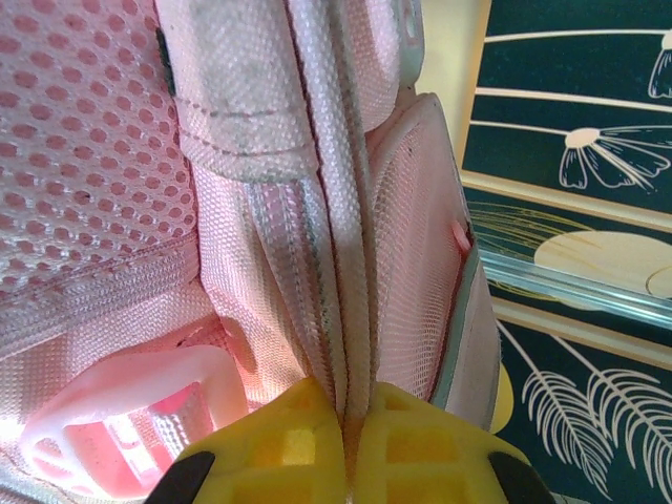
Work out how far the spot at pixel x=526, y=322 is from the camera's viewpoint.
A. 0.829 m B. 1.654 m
A.
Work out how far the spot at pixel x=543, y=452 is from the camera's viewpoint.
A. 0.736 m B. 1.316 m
A.
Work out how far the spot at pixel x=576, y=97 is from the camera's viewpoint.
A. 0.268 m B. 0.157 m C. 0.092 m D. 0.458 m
D.
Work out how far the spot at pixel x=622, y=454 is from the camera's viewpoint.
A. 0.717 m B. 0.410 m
A.
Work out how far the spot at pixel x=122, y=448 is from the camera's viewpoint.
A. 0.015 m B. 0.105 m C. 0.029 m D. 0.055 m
B.
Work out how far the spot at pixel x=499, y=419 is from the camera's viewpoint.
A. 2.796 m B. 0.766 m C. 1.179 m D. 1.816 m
B.
